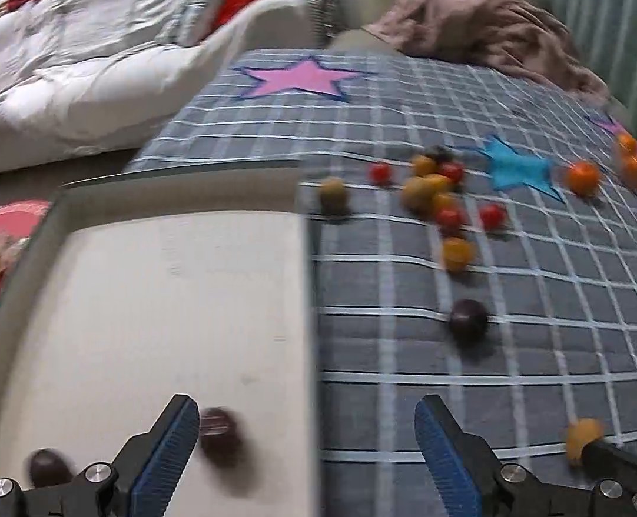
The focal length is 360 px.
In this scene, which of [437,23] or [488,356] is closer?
[488,356]

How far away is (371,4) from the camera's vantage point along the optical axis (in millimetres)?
1124

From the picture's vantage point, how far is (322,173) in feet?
1.023

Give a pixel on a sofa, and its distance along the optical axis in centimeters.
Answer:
[96,49], 130.5 centimeters

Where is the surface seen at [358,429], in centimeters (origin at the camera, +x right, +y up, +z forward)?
(2.0, -8.4, 16.4)

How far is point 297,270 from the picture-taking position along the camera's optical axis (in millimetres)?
232

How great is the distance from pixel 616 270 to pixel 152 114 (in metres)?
1.234

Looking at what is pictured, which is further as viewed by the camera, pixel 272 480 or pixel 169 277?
pixel 169 277

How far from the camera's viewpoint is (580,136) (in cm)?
43.0

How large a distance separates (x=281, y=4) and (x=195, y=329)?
94.5cm

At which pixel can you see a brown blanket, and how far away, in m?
(480, 25), 0.808 m

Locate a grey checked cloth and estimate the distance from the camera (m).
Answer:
(568, 284), 0.229 m

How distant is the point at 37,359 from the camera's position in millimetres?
179

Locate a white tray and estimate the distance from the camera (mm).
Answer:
(126,185), 266 mm

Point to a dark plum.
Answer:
(467,319)

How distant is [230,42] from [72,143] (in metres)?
0.768

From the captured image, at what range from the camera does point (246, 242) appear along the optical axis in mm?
248

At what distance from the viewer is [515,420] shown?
16.3 cm

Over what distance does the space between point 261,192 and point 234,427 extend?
18.5cm

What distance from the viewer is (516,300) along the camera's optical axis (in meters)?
0.219

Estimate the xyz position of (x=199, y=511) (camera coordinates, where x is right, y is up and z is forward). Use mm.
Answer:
(-54, -114, 130)
